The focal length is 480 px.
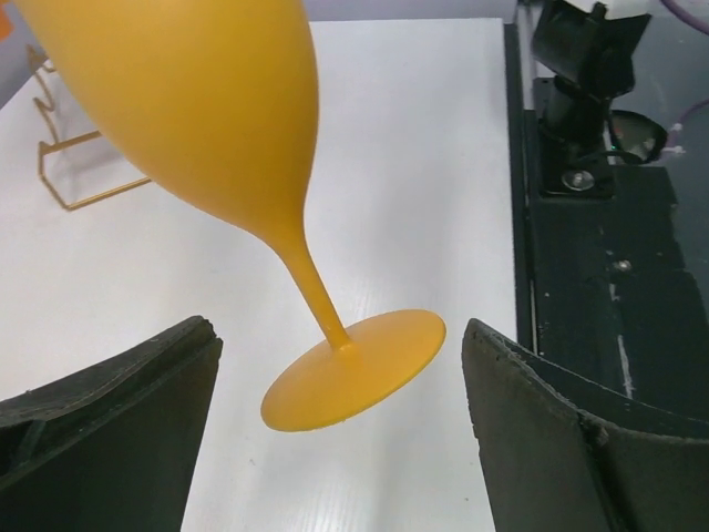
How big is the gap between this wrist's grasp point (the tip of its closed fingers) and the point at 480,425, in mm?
51

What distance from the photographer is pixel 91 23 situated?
0.407 feet

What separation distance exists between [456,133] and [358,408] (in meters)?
0.47

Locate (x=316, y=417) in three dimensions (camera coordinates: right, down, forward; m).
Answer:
(-0.012, 0.049, 0.154)

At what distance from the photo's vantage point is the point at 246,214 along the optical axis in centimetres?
15.9

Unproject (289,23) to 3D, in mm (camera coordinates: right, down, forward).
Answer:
(-19, -71, 141)

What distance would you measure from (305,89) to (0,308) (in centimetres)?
47.0

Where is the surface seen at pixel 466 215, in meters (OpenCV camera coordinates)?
(0.112, -0.050, 0.482)

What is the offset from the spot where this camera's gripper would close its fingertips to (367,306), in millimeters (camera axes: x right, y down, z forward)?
(17, 18, 280)

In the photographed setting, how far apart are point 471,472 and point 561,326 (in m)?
0.14

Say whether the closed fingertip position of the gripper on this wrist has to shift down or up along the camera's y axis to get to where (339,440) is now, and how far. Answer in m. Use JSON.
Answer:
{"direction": "down", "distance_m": 0.114}

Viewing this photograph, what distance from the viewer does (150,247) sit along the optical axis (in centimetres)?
49.5

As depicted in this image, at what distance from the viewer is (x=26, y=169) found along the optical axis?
1.946 ft

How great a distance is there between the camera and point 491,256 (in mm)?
449

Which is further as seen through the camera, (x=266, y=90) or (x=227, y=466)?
(x=227, y=466)

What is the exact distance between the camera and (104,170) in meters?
0.58

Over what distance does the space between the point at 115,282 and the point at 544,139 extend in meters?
0.47

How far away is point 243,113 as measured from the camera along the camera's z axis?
0.14 meters

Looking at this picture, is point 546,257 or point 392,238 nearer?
point 546,257

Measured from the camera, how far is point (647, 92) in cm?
56.5

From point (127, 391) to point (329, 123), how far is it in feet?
1.77

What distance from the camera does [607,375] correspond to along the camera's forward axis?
0.37 metres

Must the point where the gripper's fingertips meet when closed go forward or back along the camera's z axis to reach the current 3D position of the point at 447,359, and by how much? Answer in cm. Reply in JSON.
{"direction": "forward", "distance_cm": 24.3}

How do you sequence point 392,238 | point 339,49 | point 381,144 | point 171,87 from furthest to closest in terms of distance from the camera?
1. point 339,49
2. point 381,144
3. point 392,238
4. point 171,87

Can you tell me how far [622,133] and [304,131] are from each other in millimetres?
495

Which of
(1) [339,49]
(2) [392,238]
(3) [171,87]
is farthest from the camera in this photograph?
(1) [339,49]
